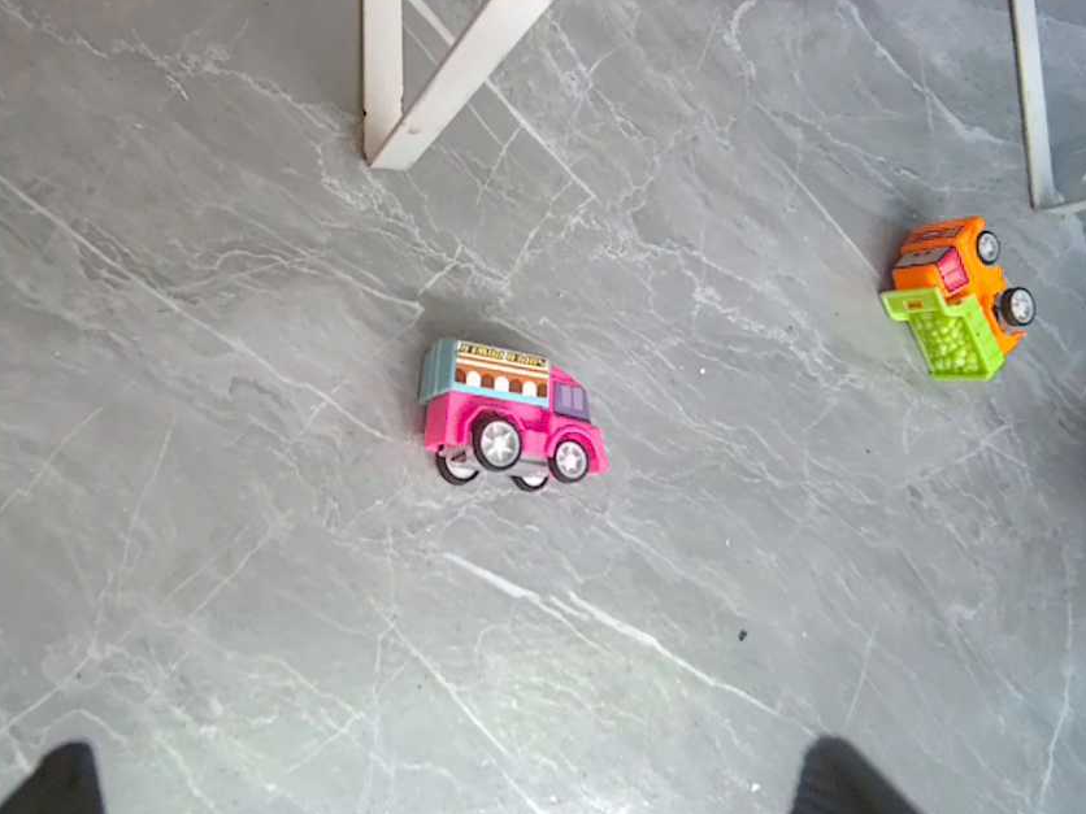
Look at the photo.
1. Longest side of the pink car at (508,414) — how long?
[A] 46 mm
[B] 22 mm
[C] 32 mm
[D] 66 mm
A
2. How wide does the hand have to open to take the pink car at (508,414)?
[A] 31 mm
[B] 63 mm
A
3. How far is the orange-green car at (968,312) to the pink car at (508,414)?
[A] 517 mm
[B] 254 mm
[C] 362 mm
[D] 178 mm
D
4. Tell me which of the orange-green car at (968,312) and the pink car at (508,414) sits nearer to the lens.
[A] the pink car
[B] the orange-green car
A
